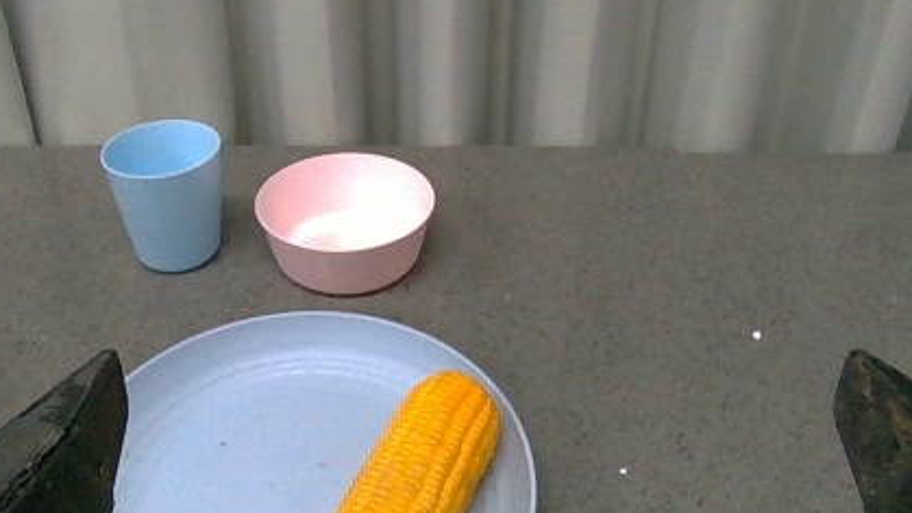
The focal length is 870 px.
Tell the distance of the fingers tips to the plate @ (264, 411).
Answer:
38.9 cm
